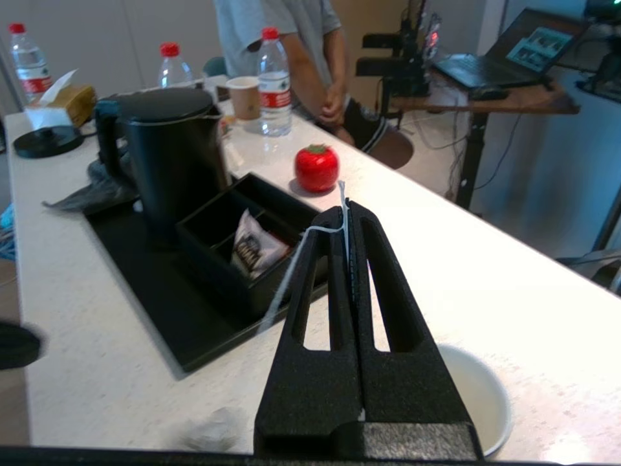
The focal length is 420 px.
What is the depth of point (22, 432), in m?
1.244
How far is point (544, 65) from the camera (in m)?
1.242
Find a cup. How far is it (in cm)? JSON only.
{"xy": [244, 85], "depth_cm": 90.0}
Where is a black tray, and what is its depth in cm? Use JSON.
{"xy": [200, 327], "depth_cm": 46.0}
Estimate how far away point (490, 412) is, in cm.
28.8
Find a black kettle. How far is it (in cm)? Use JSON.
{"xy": [166, 117], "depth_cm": 47.8}
